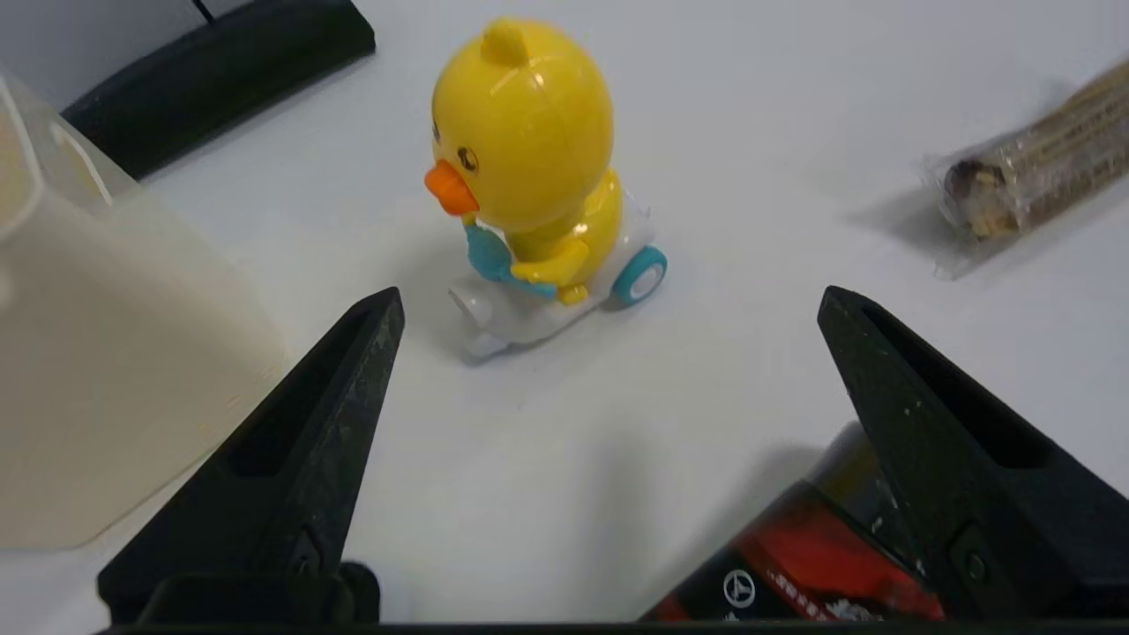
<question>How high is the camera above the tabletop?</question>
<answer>about 0.213 meters</answer>
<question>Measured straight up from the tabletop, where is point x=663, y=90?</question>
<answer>about 0.000 meters</answer>
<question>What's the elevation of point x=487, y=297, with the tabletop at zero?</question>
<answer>about 0.041 meters</answer>
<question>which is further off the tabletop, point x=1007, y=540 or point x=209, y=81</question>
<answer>point x=1007, y=540</answer>
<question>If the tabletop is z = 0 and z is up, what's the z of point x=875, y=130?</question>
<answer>about 0.000 meters</answer>
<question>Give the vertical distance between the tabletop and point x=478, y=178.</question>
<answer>about 0.098 meters</answer>
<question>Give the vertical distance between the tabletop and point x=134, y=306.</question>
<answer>about 0.082 meters</answer>
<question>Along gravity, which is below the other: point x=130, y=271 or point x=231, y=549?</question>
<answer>point x=130, y=271</answer>
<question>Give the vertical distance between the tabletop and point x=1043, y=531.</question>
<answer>about 0.136 meters</answer>
